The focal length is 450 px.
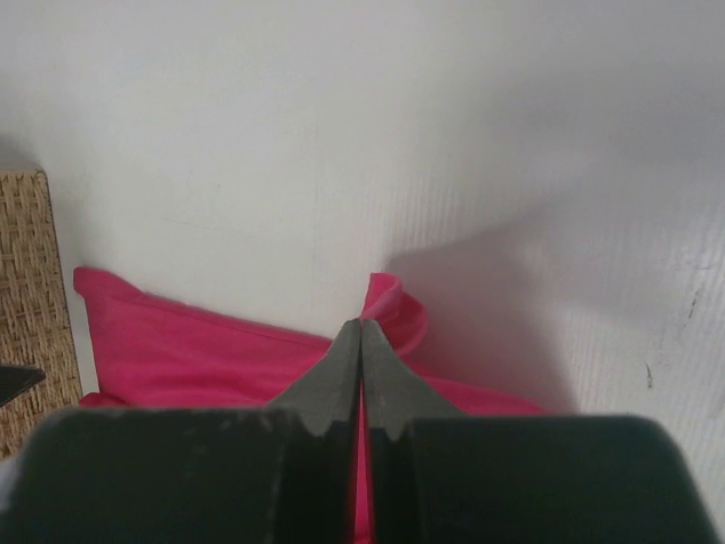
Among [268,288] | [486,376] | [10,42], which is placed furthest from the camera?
[10,42]

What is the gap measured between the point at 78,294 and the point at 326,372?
58.1 centimetres

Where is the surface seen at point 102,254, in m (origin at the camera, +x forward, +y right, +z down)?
(0.495, -0.288, -0.020)

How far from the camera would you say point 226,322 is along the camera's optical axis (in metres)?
0.39

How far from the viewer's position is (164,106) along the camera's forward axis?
0.39 m

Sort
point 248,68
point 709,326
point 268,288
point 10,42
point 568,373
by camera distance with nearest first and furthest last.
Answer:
point 709,326 < point 568,373 < point 248,68 < point 268,288 < point 10,42

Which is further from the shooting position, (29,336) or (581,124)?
(29,336)

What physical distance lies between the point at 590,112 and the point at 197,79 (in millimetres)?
291

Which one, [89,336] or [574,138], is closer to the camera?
[574,138]

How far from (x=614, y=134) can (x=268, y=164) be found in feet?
0.74

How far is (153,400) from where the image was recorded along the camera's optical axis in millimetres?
500

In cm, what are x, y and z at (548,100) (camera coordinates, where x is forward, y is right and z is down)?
(22.2, 9.3, -8.6)

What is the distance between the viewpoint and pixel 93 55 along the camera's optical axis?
0.43 m

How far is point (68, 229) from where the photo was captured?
0.53 metres

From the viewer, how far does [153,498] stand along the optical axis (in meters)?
0.03

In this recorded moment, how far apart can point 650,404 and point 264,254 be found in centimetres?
27.3

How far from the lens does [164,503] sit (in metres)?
0.03

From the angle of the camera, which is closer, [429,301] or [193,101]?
[429,301]

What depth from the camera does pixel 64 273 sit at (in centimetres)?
56.1

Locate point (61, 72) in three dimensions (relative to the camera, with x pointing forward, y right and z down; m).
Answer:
(0.464, -0.312, -0.207)

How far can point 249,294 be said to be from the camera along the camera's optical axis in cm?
37.5

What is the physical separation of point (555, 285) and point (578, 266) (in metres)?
0.01

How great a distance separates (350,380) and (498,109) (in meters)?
0.19
